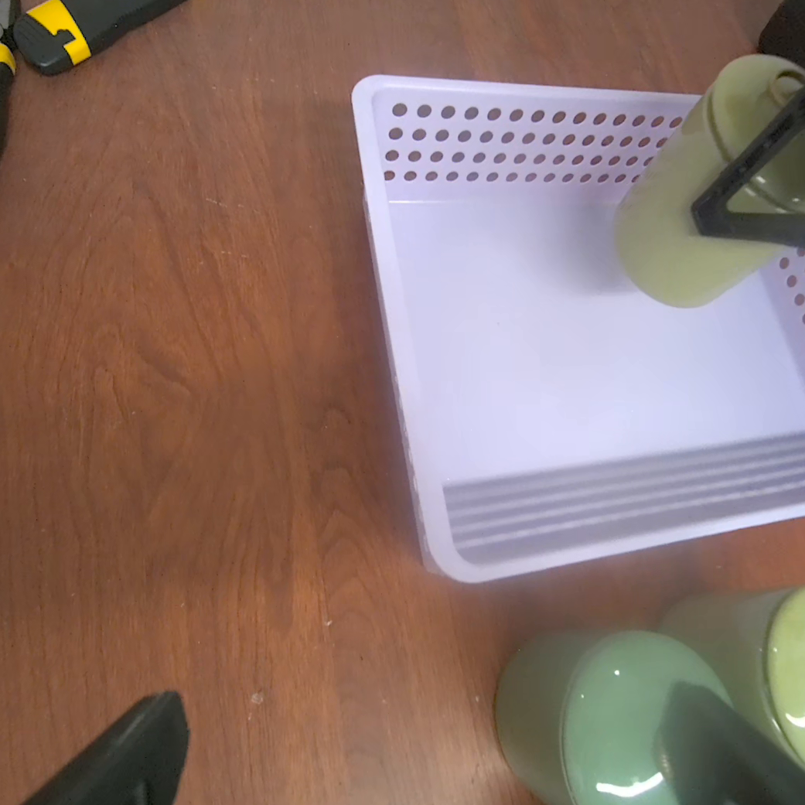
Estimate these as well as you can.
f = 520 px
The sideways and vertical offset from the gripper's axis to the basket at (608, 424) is 11.5 centimeters to the right and 7.3 centimeters down.
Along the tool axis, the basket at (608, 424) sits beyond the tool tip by 23.5 centimeters.
